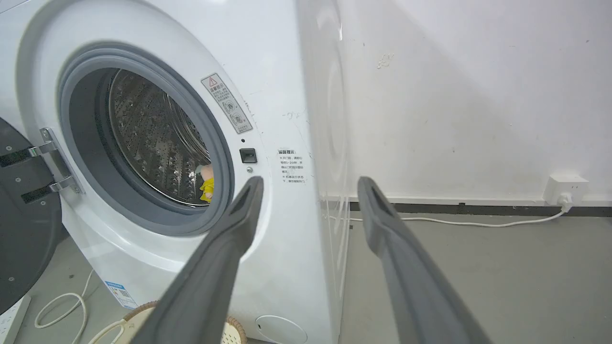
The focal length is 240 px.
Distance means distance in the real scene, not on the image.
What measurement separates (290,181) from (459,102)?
0.642 metres

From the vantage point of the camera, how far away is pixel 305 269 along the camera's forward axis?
0.375m

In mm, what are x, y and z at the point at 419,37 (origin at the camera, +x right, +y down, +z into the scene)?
(318, -365, 637)

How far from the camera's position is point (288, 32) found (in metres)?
0.229

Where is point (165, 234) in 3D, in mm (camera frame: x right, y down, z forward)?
(-274, 129, 458)

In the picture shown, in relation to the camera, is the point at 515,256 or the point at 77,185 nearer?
the point at 77,185

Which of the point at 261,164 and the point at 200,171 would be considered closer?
the point at 261,164

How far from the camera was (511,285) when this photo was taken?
0.580 meters

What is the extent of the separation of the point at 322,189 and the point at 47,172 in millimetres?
522

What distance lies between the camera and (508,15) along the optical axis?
1.861 ft

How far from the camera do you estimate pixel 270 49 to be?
240 mm

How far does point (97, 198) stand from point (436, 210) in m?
0.974

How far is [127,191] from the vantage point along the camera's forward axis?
0.485 metres

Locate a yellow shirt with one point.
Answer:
(207, 184)

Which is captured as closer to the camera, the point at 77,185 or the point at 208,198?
the point at 77,185

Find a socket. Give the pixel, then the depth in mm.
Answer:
(566, 188), 691 mm

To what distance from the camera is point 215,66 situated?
281 mm

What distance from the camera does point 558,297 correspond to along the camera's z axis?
52.8 centimetres

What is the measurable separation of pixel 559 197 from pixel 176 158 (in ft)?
3.725
